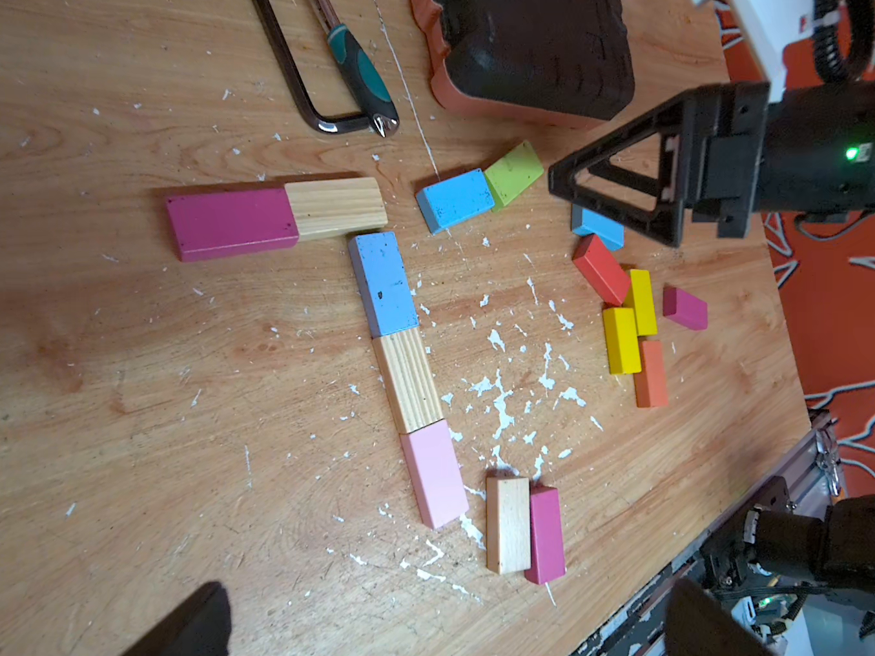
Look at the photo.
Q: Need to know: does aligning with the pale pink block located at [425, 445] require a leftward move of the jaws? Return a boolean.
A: True
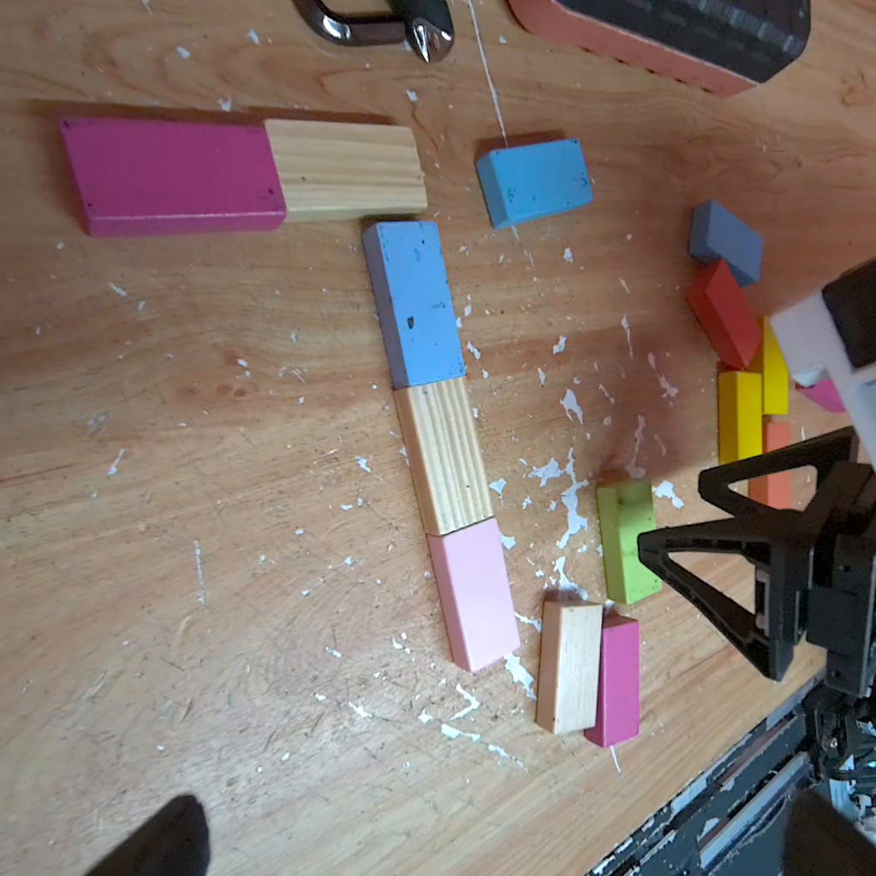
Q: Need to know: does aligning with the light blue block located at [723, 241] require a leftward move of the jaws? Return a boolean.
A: False
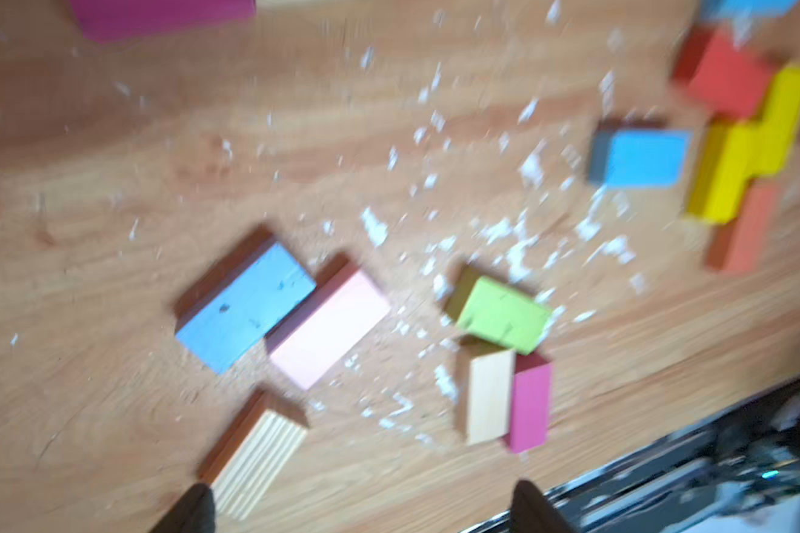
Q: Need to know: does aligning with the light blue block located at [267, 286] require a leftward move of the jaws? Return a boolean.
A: True
